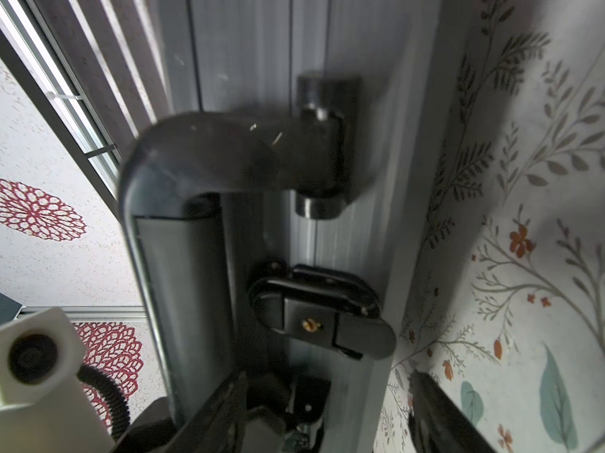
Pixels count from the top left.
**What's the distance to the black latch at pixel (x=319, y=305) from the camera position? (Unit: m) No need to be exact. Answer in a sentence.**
The black latch at pixel (x=319, y=305) lies at roughly 0.10 m from the camera.

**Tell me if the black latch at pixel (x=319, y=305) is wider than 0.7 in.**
Yes.

